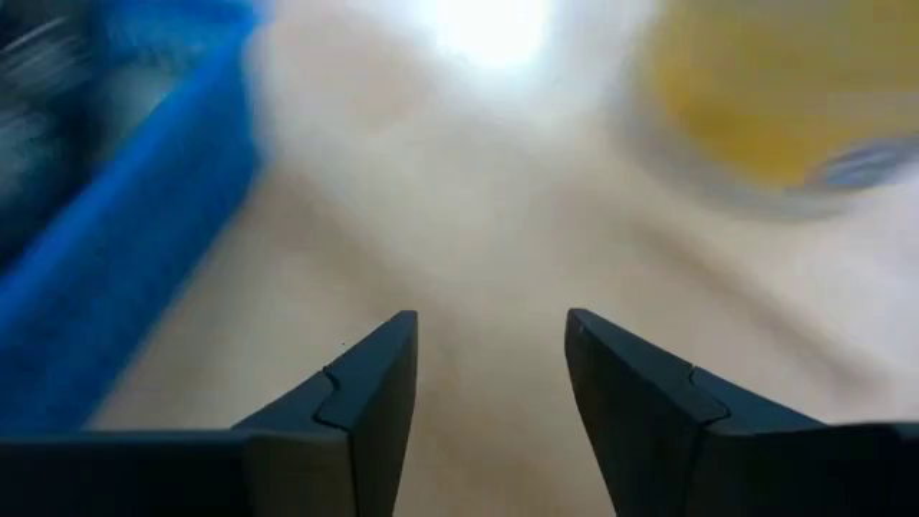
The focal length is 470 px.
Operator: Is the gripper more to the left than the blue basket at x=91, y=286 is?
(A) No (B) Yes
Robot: (A) No
